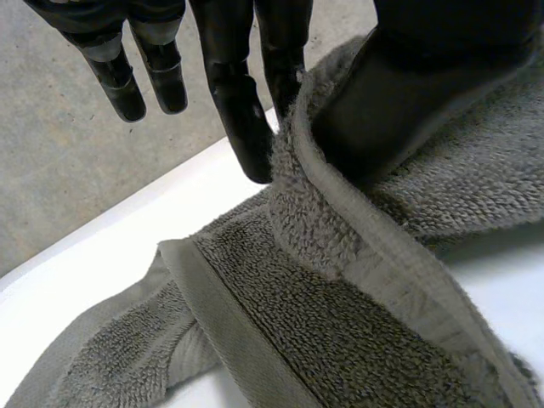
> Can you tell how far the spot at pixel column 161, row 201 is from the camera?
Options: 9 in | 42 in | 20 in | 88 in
20 in
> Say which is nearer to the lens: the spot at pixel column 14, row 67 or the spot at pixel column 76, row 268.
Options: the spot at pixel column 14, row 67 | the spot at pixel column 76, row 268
the spot at pixel column 76, row 268
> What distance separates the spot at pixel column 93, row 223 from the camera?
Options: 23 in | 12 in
23 in
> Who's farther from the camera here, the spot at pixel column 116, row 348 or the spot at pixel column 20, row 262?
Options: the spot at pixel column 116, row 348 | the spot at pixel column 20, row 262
the spot at pixel column 20, row 262
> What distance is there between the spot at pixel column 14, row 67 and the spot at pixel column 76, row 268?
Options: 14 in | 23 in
14 in
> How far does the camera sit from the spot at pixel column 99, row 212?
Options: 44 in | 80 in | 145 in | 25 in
25 in
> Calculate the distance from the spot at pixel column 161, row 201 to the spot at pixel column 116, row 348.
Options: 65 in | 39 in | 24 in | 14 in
14 in
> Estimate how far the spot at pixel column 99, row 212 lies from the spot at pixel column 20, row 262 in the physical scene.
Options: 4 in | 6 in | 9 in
6 in
